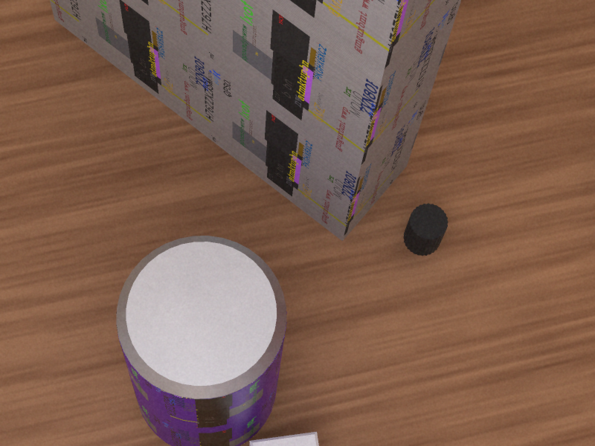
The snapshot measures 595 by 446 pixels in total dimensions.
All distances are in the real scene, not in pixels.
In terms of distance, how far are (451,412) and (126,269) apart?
0.172 metres

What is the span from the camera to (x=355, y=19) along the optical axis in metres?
0.447

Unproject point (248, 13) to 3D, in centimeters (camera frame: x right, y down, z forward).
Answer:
(-1.9, -8.3, 50.2)

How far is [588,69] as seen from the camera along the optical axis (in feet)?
2.212

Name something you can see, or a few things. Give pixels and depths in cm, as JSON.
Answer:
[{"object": "cap", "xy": [425, 229], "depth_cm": 61.1}]

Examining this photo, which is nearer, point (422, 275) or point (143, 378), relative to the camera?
point (143, 378)

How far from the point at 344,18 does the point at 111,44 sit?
21.6 centimetres

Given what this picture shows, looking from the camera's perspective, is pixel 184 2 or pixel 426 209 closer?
pixel 184 2

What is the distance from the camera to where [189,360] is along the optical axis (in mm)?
482

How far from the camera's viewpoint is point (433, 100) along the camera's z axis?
66.3 centimetres

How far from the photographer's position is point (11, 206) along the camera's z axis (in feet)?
2.068

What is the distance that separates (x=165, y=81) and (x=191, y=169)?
0.154 feet

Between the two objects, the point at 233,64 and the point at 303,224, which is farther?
the point at 303,224

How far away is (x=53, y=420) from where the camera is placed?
59.3 cm

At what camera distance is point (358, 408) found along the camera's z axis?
0.603 m

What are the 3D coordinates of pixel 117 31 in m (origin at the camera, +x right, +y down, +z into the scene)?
(-0.087, -0.093, 0.617)

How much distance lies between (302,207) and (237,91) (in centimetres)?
8.4

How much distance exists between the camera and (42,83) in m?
0.655
